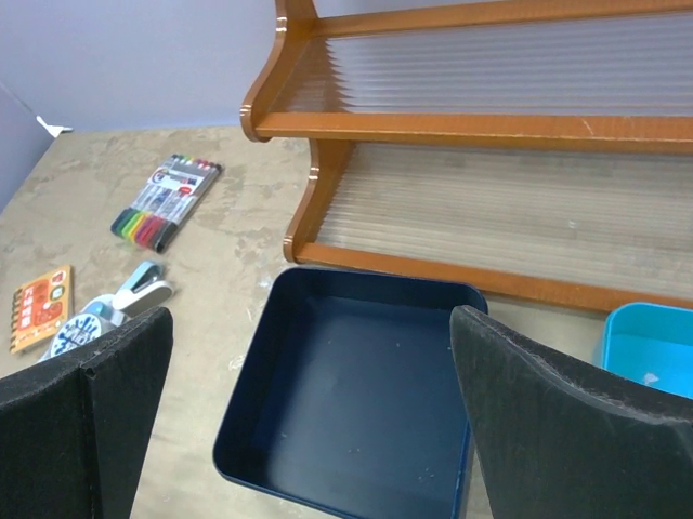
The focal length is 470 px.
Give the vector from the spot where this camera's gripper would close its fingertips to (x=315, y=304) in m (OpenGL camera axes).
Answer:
(-0.019, -0.027, -0.314)

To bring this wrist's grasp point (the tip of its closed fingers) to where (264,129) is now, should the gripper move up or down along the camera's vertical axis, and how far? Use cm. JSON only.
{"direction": "up", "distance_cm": 12.3}

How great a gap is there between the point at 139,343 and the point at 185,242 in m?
0.47

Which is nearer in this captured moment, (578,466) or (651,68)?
(578,466)

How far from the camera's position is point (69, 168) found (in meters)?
0.73

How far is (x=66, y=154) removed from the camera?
0.76 meters

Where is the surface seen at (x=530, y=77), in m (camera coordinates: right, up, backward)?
(0.131, 0.131, -0.346)

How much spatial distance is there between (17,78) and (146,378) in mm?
838

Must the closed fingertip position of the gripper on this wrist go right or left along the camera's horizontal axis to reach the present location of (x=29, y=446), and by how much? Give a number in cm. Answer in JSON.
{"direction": "left", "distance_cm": 3.9}

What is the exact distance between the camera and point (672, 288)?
38.2cm

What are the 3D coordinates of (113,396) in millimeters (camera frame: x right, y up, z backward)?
(-53, -31, -102)

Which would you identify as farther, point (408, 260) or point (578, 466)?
point (408, 260)

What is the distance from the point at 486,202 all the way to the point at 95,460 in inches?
17.15

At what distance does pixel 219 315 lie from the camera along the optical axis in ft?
1.61

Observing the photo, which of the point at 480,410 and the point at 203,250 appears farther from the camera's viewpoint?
the point at 203,250

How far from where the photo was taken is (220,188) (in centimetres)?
59.8

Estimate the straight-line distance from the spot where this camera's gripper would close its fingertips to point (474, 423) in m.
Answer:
0.06

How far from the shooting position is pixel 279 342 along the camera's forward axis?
0.44m

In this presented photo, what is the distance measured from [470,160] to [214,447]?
0.37 metres

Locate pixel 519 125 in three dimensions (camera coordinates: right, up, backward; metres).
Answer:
(0.110, 0.086, -0.309)

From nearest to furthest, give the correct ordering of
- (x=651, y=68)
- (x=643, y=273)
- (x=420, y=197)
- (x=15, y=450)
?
(x=15, y=450) < (x=651, y=68) < (x=643, y=273) < (x=420, y=197)

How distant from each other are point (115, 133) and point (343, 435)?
62.7 cm

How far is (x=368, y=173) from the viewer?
536mm

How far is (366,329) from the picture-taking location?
17.09 inches

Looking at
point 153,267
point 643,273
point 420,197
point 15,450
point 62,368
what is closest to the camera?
point 15,450

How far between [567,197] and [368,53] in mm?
226

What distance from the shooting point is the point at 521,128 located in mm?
308
